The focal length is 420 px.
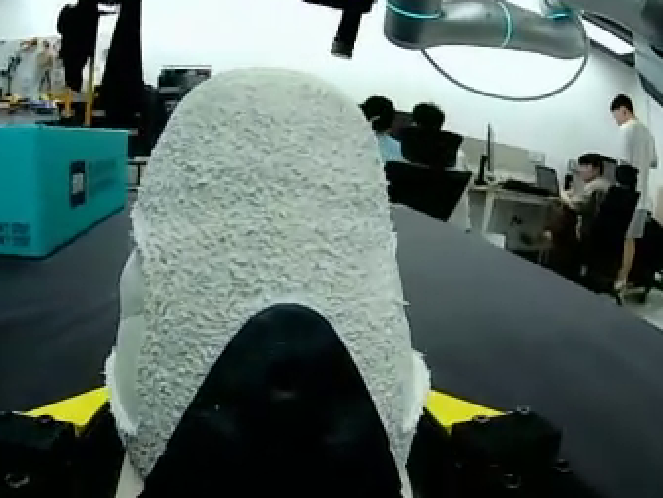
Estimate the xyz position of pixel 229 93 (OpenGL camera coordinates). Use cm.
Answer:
(-2.3, 3.6, -8.9)

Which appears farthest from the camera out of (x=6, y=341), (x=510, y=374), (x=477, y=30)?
(x=477, y=30)

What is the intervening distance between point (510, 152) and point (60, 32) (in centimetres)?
364.8

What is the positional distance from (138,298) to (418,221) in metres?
0.817

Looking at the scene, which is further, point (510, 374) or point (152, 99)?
point (152, 99)

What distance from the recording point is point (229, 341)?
0.073 m

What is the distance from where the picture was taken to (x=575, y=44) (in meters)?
0.691

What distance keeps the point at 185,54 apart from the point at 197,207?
127.60 inches

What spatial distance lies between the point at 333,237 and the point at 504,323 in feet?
1.056

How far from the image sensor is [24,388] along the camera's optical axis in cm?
16.4

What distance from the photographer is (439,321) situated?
346mm

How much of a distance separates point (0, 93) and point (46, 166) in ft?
11.208

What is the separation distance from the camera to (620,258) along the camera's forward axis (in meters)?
2.825

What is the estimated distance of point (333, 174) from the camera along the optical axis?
87 millimetres

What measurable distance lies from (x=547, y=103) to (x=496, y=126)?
2.471 ft

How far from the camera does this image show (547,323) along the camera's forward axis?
36.3 centimetres

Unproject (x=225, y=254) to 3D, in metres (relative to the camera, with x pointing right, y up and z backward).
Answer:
(-0.020, -0.001, -0.079)

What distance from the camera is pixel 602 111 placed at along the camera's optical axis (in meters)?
3.779

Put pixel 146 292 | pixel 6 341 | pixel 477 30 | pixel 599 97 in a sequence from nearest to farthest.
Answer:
pixel 146 292 → pixel 6 341 → pixel 477 30 → pixel 599 97

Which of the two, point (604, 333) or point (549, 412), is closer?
point (549, 412)

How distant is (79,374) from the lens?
192mm

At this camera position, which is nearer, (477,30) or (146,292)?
(146,292)

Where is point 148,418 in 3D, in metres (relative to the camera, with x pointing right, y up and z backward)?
(-0.034, -0.033, -0.070)
